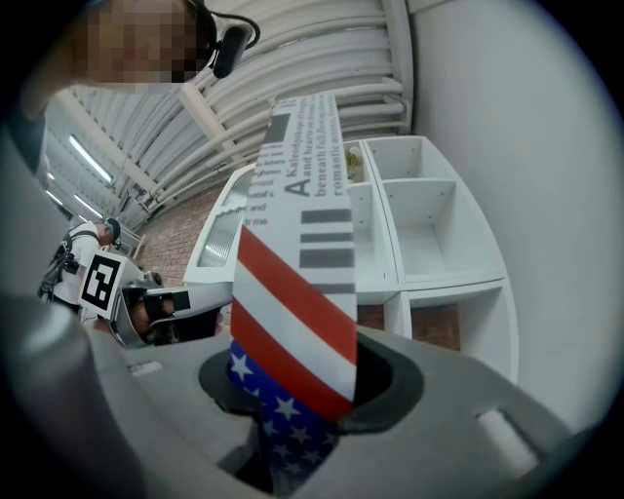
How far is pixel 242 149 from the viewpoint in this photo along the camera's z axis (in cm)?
123.2

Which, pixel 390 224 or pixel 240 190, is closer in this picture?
pixel 390 224

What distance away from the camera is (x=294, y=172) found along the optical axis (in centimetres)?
6.9

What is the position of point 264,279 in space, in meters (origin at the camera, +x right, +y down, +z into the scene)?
(-0.019, 0.013, 0.057)

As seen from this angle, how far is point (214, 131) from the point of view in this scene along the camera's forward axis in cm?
121.4

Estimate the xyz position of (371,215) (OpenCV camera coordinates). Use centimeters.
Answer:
(21.6, -11.5, 50.7)

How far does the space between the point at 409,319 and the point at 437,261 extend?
0.401 meters

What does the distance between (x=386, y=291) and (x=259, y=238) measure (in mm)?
295

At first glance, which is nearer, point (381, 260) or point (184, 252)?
point (381, 260)

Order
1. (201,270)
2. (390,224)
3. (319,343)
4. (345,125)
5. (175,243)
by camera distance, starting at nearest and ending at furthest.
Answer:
(319,343)
(390,224)
(201,270)
(345,125)
(175,243)

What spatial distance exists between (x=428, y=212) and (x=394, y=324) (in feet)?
1.523

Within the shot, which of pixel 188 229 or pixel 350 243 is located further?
pixel 188 229

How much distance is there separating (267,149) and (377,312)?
56.4cm

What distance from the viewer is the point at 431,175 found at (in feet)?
1.668

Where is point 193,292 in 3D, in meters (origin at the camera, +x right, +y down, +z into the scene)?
(-0.131, 0.050, 0.133)

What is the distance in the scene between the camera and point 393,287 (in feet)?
0.888

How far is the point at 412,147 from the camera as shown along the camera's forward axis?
54.7 centimetres

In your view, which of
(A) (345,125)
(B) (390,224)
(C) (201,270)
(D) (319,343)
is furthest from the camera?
(A) (345,125)

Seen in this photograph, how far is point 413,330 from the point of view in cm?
42.6

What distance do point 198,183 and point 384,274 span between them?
2.422 metres

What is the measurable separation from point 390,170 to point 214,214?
3.014 feet

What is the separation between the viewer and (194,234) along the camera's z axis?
124.9 centimetres

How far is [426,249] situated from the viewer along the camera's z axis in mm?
520
